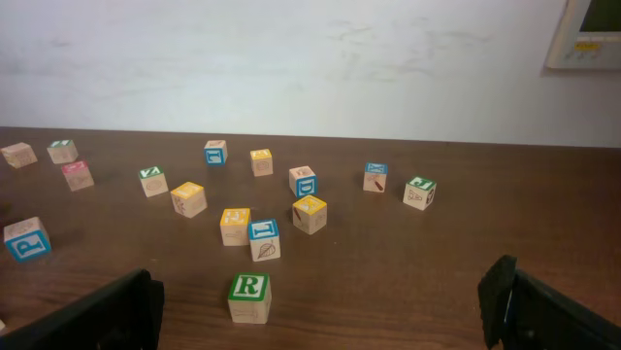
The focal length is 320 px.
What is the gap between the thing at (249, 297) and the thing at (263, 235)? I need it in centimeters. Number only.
4.6
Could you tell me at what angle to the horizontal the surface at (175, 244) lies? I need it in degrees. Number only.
0
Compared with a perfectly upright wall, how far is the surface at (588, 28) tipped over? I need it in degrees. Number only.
2
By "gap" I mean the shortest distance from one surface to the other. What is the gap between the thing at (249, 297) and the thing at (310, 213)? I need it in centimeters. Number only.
9.7
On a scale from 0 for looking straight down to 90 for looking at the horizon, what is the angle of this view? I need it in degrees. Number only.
60
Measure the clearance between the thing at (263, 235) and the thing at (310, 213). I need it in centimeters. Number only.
3.6
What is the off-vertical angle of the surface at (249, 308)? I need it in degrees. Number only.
1
